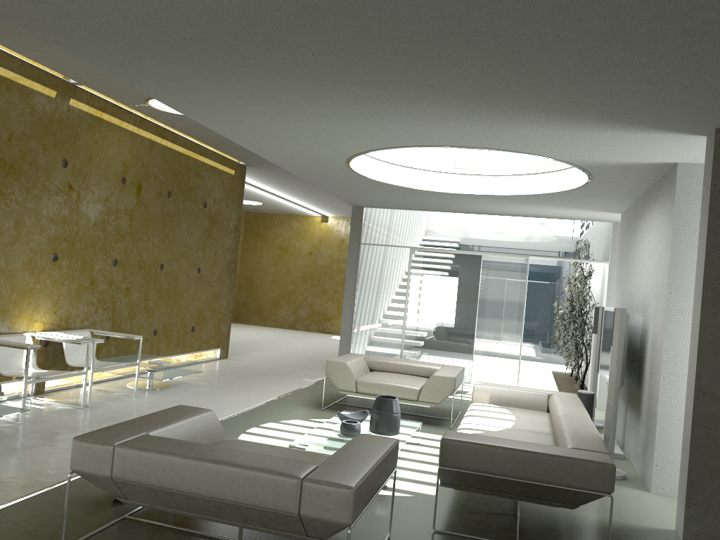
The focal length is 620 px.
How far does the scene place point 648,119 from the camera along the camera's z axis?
405cm

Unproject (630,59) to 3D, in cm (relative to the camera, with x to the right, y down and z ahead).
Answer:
(134, -105, 310)

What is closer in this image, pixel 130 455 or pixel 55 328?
pixel 130 455

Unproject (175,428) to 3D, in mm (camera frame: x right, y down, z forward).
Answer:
(-1052, 903, 3553)

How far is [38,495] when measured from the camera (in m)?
3.80

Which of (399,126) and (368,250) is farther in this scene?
(368,250)

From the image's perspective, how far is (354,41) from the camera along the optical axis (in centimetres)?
319

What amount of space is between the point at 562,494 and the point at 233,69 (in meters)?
3.24

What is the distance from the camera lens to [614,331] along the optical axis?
5.49 m

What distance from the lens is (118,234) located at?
24.8 ft

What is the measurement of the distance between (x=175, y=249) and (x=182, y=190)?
0.86 m

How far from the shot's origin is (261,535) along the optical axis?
352 centimetres

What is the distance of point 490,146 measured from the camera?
5.17 metres

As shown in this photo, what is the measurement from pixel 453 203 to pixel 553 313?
739 centimetres

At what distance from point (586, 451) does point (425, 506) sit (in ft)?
3.77

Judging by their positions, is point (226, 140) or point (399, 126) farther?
point (226, 140)

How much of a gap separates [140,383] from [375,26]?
5964 millimetres

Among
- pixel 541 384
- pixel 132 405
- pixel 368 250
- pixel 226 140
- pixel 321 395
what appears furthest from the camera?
pixel 541 384

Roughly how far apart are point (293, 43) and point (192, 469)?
221 centimetres

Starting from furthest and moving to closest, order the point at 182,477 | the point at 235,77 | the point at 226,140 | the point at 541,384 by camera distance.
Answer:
the point at 541,384, the point at 226,140, the point at 235,77, the point at 182,477

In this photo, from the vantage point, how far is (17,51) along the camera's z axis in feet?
18.8

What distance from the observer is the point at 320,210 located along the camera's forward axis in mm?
16363

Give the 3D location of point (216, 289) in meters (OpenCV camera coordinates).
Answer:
(-2.31, 0.31, 10.09)
